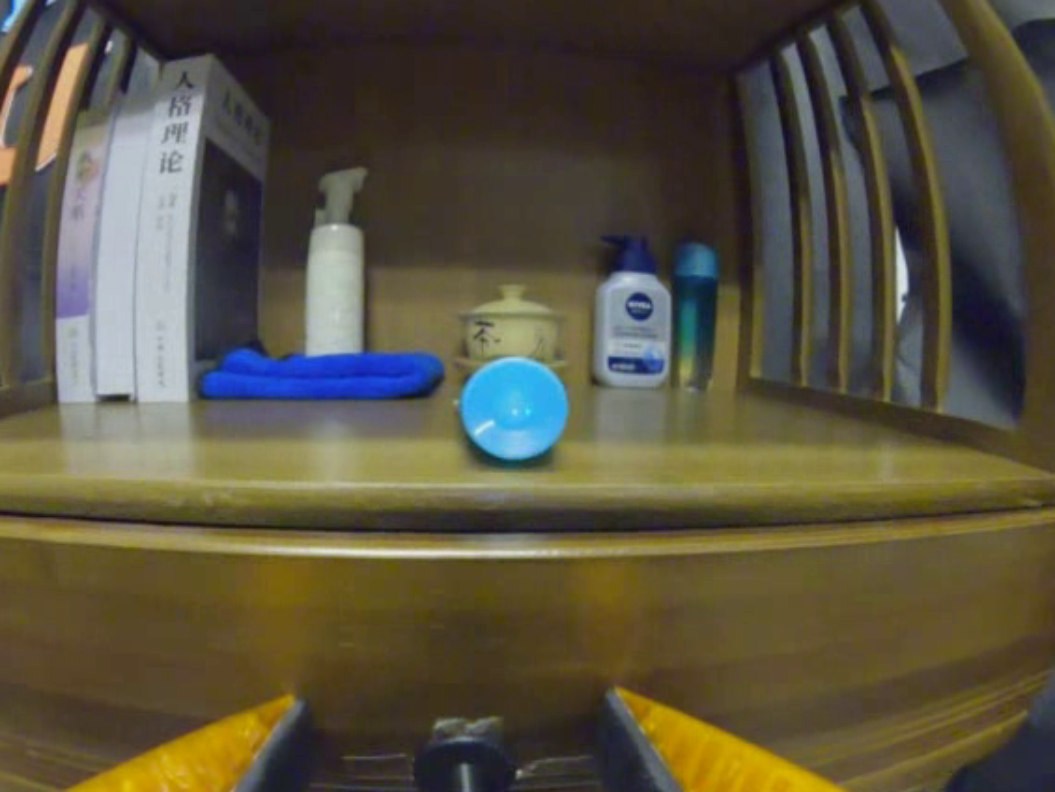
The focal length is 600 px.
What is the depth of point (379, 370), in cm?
35.2
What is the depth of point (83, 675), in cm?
13.8
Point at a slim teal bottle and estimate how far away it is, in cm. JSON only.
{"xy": [695, 311], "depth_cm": 47.1}
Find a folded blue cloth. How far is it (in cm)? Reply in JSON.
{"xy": [322, 374], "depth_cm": 35.0}
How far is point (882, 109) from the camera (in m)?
0.239
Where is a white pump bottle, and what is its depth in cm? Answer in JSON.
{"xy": [335, 269], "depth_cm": 42.7}
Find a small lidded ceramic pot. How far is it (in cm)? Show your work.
Pixel: (512, 325)
Endpoints: (461, 324), (560, 328)
Size in the image = sqrt((560 - 461)**2 + (328 - 324)**2) = 99 px
True size ~ 7.1 cm
Distance from the camera = focal length * true size / size in the image = 600 * 7.1 / 99 = 43.0 cm
